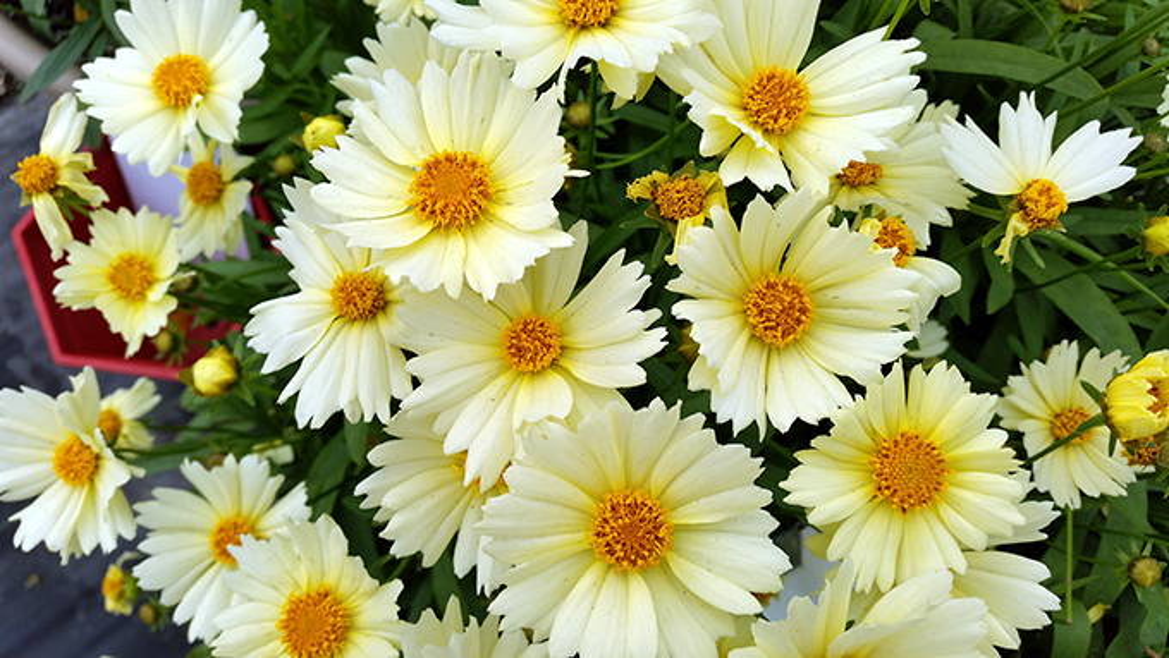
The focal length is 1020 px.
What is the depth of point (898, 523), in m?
0.214
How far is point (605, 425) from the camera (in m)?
0.185
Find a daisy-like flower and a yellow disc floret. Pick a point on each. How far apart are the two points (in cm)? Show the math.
Daisy-like flower: pixel (526, 353), depth ≈ 20.3 cm
Yellow disc floret: pixel (908, 471), depth ≈ 21.0 cm
Offset across the image ≈ 8.2 cm
Depth offset = 21.0 − 20.3 = 0.7 cm
Distance = √(offset across the image² + depth offset²) = √(8.2² + 0.7²) = 8.2 cm
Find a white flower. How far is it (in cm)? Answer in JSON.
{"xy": [788, 311], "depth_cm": 20.4}
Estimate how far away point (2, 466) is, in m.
0.279
